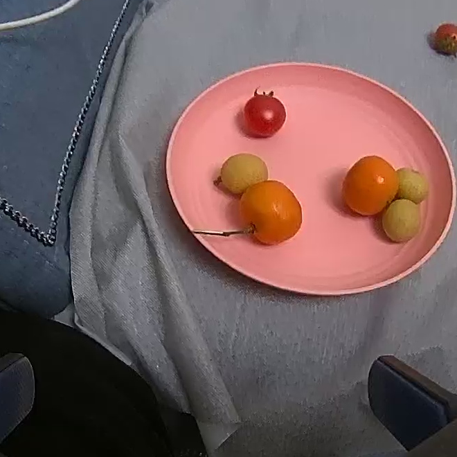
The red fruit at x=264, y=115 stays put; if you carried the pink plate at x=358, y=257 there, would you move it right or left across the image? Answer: Left.
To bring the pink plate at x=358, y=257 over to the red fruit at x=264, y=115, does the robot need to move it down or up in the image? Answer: Up.
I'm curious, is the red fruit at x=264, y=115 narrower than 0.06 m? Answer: Yes.
